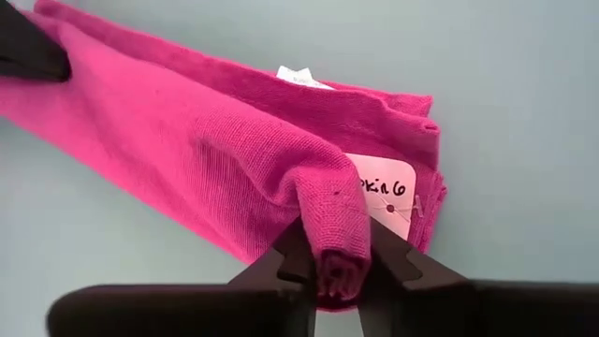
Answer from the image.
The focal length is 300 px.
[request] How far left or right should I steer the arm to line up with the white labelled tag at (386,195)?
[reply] 19 millimeters right
